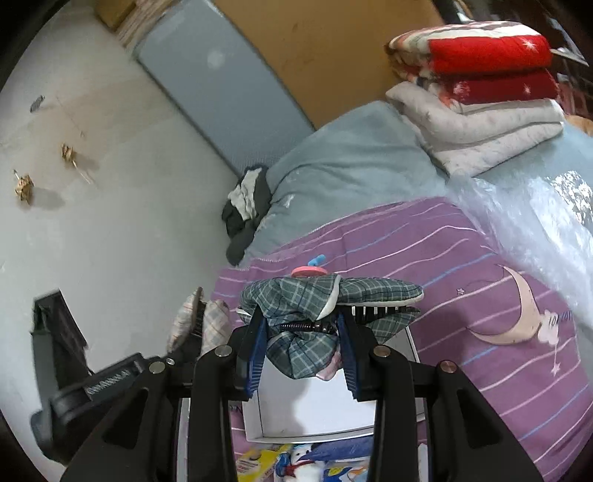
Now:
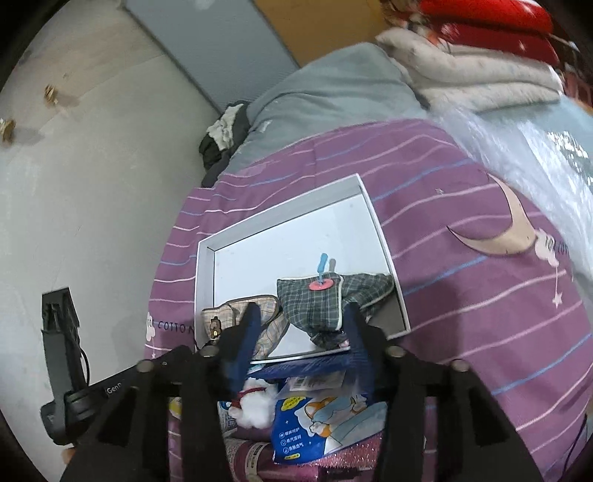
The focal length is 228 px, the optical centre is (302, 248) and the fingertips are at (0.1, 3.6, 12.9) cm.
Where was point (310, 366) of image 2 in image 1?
[353, 449]
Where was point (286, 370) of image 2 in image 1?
[334, 453]
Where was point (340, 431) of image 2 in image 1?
out of view
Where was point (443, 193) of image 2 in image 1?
[464, 294]
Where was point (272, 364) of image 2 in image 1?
[319, 444]
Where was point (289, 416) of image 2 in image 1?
[334, 479]
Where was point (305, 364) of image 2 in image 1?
[349, 446]
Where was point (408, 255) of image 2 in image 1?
[432, 349]
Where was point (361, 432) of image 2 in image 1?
out of view
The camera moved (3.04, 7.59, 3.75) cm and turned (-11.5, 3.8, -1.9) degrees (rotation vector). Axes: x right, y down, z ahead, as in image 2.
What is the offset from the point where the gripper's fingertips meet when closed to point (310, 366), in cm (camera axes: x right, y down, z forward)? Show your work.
In image 1: (353, 449)
Lens distortion: too large to triangulate
Depth ≈ 16.3 cm
Right of the camera ≈ 0.6 cm
Down from the camera ≈ 9.3 cm
From the fingertips = (right, down, depth) - fingertips = (0.6, 9.3, 16.3) - (0.1, 3.6, 12.9) = (0.5, 5.7, 3.4) cm
If I closed now, would that point be between the fingertips? no
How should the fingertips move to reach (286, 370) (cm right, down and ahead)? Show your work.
In image 1: (334, 453)
Lens distortion: too large to triangulate
Depth ≈ 16.2 cm
Right of the camera ≈ -1.3 cm
Down from the camera ≈ 9.7 cm
From the fingertips = (right, down, depth) - fingertips = (-1.3, 9.7, 16.2) - (0.1, 3.6, 12.9) = (-1.4, 6.1, 3.3) cm
If I closed now, would that point be between the fingertips? no
